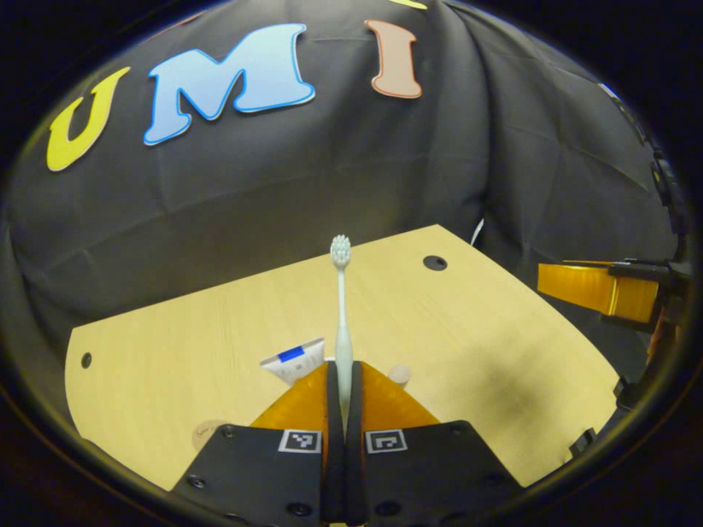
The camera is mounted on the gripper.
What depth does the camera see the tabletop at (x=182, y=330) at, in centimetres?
34.8

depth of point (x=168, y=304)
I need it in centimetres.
40.5

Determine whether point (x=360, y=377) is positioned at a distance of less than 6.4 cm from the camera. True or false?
False.

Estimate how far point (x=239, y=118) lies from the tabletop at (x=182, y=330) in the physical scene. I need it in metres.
0.519

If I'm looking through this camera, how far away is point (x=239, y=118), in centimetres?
36.8

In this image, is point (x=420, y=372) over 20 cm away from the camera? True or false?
True.

